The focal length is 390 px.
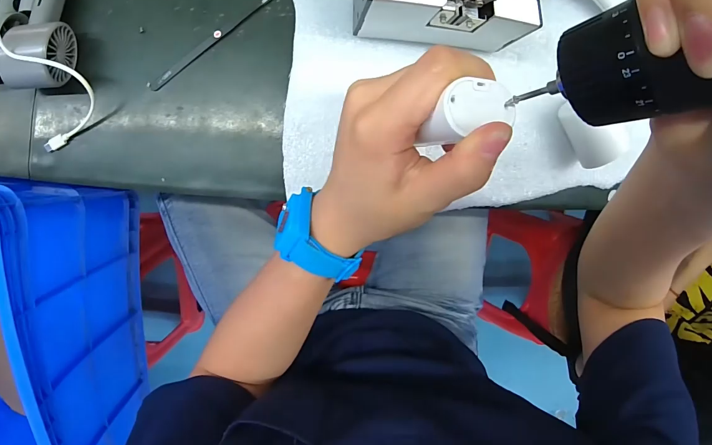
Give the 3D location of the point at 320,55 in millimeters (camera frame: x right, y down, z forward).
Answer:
(-26, -125, 271)

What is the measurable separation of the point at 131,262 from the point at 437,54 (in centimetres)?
57.2

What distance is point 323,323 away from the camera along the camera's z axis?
428 mm

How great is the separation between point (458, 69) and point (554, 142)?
9.00 inches

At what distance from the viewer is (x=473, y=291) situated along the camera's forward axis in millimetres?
519

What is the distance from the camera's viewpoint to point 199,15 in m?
0.258

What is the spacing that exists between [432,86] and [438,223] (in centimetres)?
37.8

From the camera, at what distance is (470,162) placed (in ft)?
0.459

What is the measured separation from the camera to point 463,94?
137 millimetres

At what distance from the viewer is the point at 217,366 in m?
0.292

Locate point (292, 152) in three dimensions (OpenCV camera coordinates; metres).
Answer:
(-0.047, -0.052, 0.281)

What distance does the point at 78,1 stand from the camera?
239mm

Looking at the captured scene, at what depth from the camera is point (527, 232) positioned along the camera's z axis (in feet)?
3.321

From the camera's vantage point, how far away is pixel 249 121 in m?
0.280

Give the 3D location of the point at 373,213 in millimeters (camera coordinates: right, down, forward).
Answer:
(8, -4, 180)
